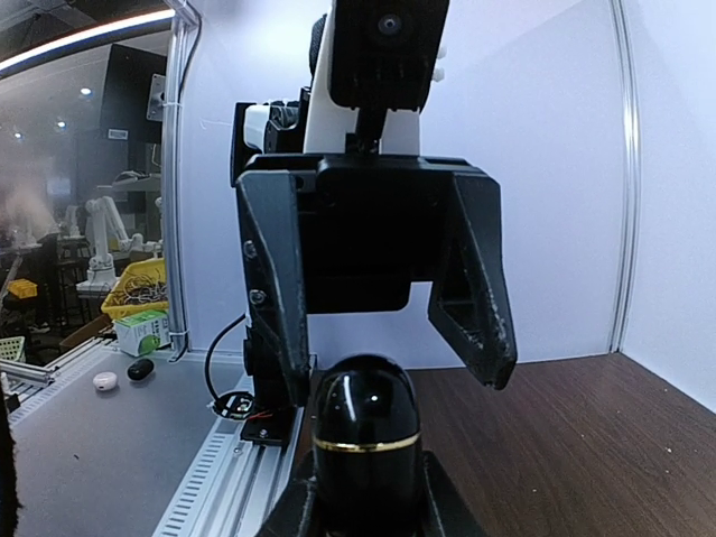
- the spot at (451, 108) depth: 69.0 centimeters
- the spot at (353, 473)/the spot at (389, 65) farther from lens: the spot at (389, 65)
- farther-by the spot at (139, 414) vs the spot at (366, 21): 40.6 centimeters
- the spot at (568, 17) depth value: 65.2 centimeters
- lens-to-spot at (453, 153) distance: 70.5 centimeters
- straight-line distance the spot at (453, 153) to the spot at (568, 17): 46.9 centimeters
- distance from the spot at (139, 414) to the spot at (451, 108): 78.4 centimeters
